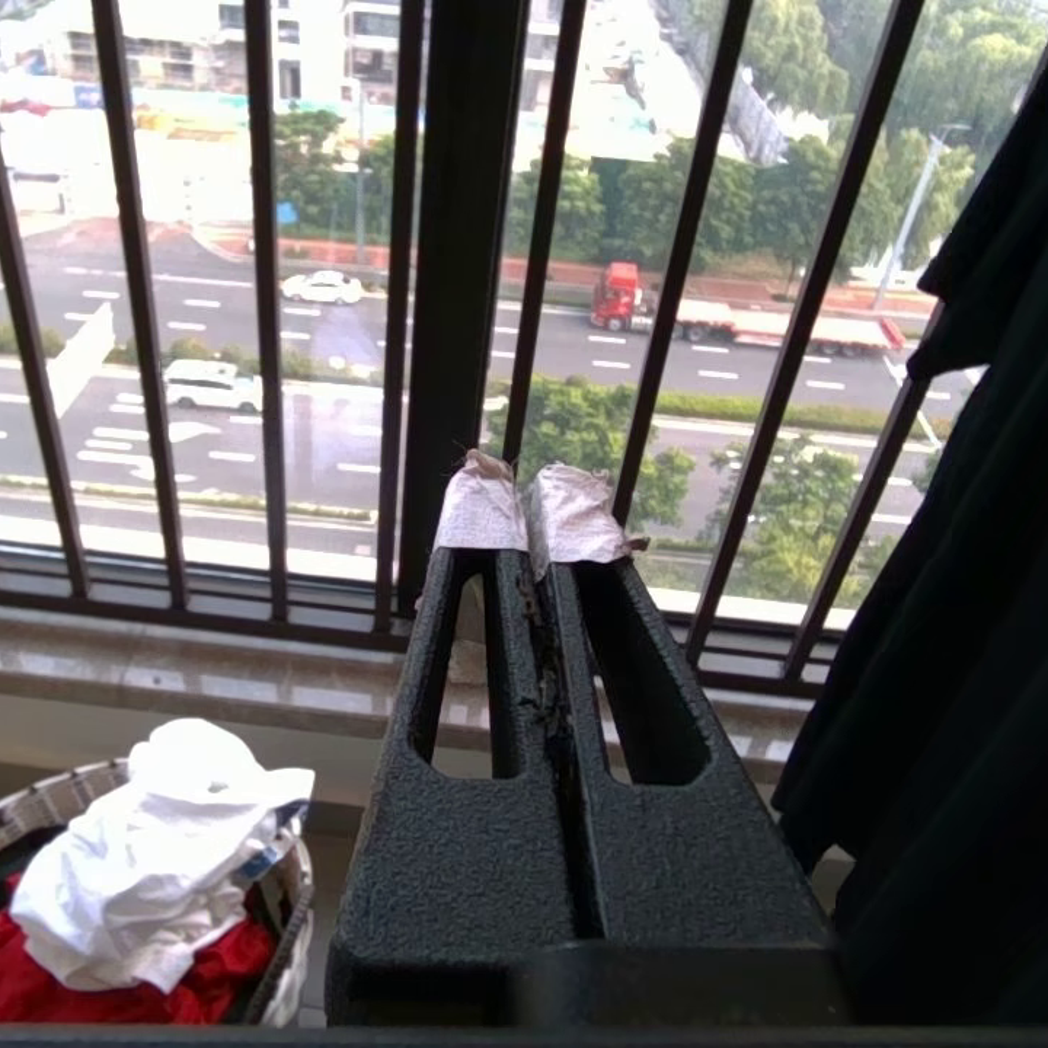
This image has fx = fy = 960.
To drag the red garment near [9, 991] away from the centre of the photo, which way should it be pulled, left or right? left
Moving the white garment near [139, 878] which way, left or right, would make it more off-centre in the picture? left
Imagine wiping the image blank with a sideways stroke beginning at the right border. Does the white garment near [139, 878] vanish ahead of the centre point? no
